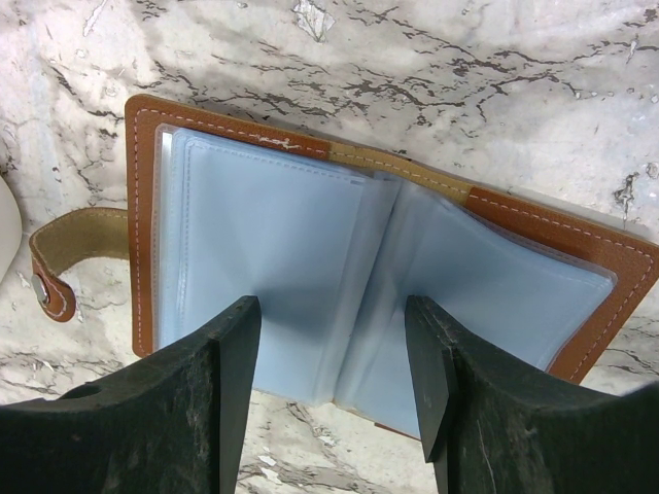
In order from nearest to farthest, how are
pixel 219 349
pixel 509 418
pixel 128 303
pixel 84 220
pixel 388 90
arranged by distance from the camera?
pixel 509 418, pixel 219 349, pixel 388 90, pixel 84 220, pixel 128 303

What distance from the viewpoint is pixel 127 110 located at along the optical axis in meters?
0.137

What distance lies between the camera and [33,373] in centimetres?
23.7

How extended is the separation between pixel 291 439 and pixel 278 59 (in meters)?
0.161

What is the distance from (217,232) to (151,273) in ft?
0.115

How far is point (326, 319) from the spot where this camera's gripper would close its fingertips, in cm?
0.7

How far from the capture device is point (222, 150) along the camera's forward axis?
0.429ft

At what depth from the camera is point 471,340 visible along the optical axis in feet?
0.328

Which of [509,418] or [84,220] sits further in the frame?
[84,220]

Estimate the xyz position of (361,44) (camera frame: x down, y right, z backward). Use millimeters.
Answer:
(-56, 9, -123)

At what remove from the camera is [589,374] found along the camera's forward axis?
0.146 m

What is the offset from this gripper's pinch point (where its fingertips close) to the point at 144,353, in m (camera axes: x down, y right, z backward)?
(0.024, -0.077, -0.036)

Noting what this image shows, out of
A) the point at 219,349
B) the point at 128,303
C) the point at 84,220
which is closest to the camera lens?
the point at 219,349

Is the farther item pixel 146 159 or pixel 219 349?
pixel 146 159

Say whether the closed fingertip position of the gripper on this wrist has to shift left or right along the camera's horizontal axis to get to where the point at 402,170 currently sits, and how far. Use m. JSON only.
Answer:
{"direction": "right", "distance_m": 0.020}

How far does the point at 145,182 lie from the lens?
144mm

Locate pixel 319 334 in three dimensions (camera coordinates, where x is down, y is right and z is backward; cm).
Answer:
(3.1, -0.3, -15.6)

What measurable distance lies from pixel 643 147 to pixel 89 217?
17.5 cm

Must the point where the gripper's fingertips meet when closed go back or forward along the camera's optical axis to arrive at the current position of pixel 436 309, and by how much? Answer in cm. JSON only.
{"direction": "back", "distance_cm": 2.4}

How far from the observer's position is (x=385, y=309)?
0.150m

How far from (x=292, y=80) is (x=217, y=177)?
0.036 meters

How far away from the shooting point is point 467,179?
0.130 metres

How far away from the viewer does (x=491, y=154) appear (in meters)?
0.125

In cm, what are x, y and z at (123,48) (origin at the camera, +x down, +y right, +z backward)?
(-6.2, -6.5, -14.3)

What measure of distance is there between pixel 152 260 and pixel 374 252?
77mm

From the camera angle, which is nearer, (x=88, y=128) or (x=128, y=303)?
(x=88, y=128)

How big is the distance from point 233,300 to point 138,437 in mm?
92
